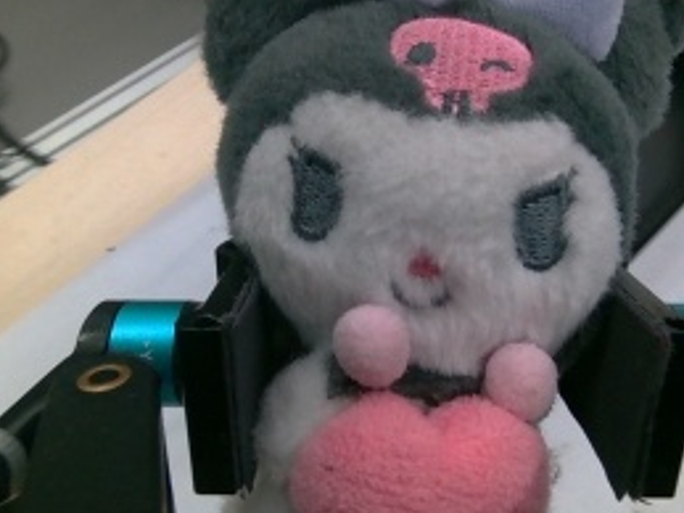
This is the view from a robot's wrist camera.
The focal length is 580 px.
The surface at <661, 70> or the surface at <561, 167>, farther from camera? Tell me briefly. The surface at <661, 70> is further.
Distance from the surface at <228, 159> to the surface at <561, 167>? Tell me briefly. I'd say 1.5 inches.
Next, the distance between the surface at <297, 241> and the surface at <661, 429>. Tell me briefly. Around 2.0 inches.
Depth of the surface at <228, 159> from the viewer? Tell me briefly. 2.8 inches, roughly.
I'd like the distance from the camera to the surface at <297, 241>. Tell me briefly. About 2.5 inches from the camera.
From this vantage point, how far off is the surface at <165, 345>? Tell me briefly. About 3.1 inches.
